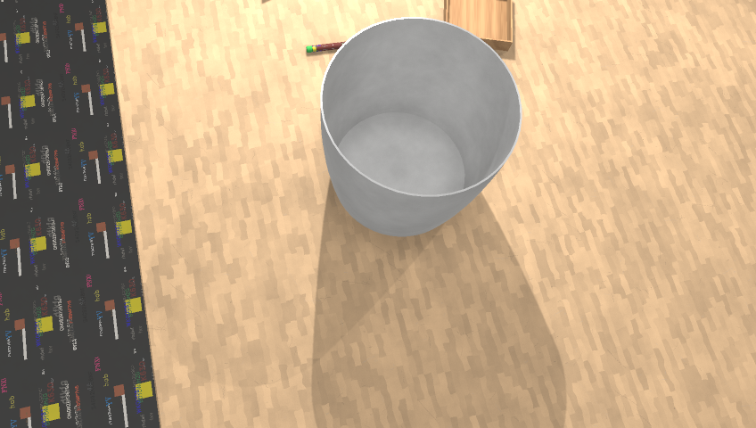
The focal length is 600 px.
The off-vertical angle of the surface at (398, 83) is 7 deg.
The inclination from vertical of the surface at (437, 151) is 90 deg.
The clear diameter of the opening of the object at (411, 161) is 0.216 m.
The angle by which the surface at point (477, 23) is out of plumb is 90 deg.
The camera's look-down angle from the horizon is 69 deg.
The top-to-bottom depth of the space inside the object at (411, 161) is 0.187 m.
